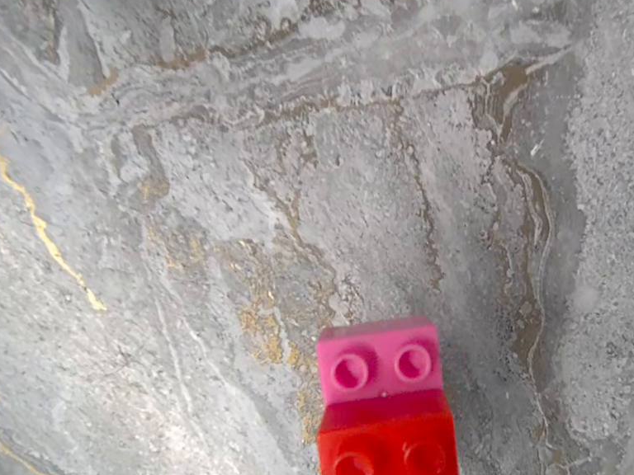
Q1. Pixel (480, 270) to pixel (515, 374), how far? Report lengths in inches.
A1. 1.9

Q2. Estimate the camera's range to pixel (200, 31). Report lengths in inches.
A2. 9.5

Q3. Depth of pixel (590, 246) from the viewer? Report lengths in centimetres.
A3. 23.5

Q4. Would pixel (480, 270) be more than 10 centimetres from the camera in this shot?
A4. yep

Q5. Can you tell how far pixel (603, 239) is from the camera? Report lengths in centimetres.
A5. 23.5

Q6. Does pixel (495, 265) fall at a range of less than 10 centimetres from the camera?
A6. nope

